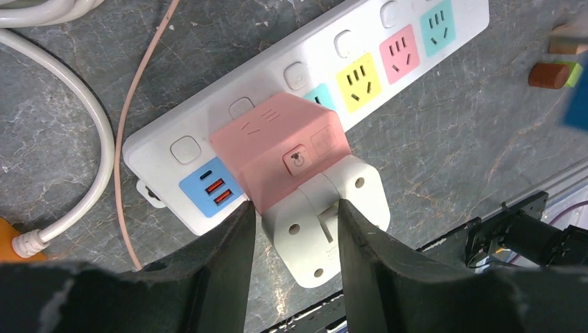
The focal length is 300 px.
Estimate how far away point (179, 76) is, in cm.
19.0
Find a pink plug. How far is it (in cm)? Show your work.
Position in the image: (282, 142)
Edge pixels: (233, 176), (331, 110)
Span in the image = sqrt((331 - 233)^2 + (176 - 110)^2) = 118 px
Actual span ≈ 5.6 cm
Depth = focal length * actual span / span in the image = 300 * 5.6 / 118 = 14.2 cm
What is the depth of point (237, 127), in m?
0.172
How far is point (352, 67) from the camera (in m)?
0.212
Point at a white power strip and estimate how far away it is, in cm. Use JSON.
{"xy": [351, 58], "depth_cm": 20.9}
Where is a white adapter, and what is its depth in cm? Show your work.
Position in the image: (299, 221)
Edge pixels: (280, 256), (382, 186)
Span in the image = sqrt((382 - 280)^2 + (256 - 186)^2) = 124 px
Actual span ≈ 6.3 cm
Depth = focal length * actual span / span in the image = 300 * 6.3 / 124 = 15.2 cm
